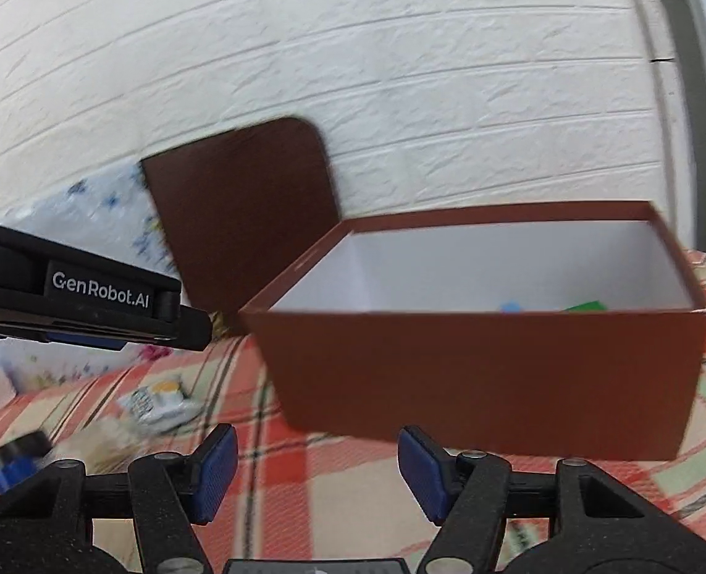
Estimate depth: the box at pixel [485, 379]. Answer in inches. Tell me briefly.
Close to 10.7 inches.
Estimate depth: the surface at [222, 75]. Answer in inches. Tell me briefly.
Close to 18.8 inches.
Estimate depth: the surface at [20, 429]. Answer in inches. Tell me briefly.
Close to 18.2 inches.
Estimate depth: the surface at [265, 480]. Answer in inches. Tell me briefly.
Close to 13.1 inches.
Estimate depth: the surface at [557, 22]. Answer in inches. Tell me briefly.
Close to 19.0 inches.
